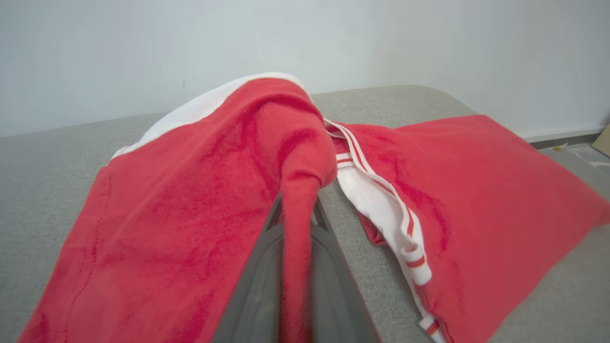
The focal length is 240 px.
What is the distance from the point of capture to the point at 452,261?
137mm

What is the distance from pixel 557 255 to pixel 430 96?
30.2 cm

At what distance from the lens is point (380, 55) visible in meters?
0.508

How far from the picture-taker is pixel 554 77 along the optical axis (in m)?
0.592

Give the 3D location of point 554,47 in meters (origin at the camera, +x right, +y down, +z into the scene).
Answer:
(0.613, -0.347, 0.538)

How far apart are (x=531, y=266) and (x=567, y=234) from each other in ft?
0.170

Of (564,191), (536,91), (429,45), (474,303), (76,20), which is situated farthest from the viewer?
(536,91)

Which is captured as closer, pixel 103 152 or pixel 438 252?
pixel 438 252

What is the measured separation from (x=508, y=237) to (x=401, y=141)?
0.106 m

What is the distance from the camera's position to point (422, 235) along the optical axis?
14.6 centimetres

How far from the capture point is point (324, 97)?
37.0cm

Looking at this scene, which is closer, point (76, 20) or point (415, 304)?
point (415, 304)

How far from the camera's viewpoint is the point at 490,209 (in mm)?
164

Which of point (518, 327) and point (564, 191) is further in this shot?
point (564, 191)

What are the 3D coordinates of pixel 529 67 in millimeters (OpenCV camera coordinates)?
(565, -306, 566)

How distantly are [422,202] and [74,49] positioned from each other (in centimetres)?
64.9

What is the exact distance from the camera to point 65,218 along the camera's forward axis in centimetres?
19.4

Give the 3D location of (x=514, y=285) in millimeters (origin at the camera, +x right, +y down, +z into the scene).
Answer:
(130, 61, 140)

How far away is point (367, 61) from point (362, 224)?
46.1 centimetres

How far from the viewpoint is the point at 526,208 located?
169 mm

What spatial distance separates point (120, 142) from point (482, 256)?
37.5cm

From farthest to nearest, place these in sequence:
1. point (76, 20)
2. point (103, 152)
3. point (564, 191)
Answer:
point (76, 20) > point (103, 152) > point (564, 191)

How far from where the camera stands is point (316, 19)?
0.452 meters
